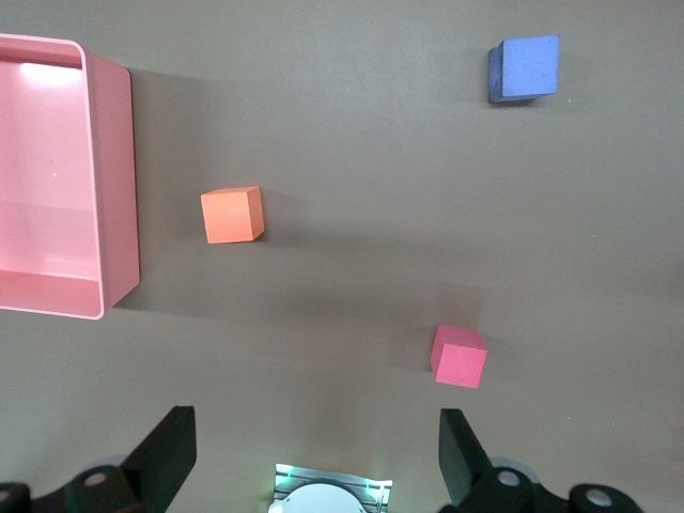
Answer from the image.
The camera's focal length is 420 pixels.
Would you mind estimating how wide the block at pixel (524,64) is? around 7.6 centimetres
